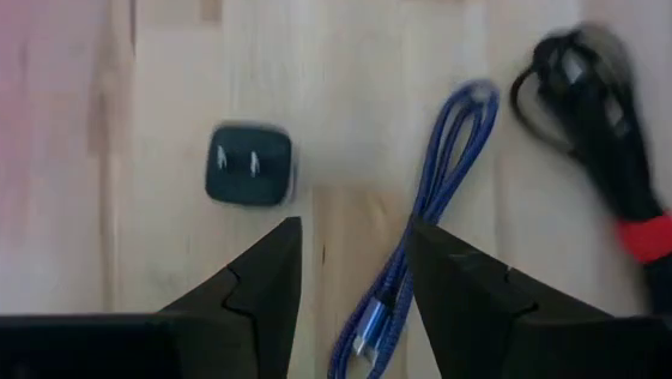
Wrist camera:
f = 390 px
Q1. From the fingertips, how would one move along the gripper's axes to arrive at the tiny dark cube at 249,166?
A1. Left by 3.8 centimetres, up by 0.4 centimetres, forward by 4.5 centimetres

